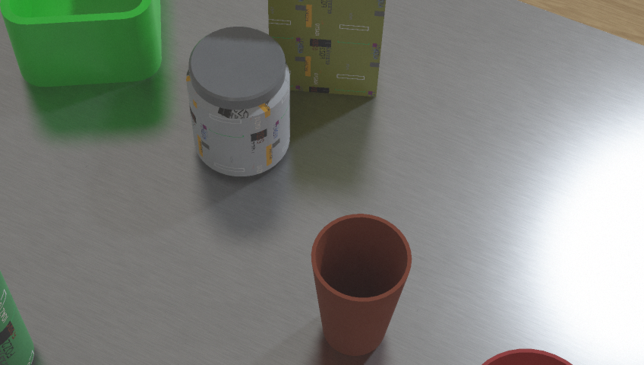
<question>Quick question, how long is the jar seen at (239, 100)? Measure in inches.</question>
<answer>5.0</answer>
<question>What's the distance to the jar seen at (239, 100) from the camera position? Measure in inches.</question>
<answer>34.1</answer>
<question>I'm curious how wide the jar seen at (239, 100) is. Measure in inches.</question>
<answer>3.2</answer>
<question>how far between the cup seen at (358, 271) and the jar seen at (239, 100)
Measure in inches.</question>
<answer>6.4</answer>
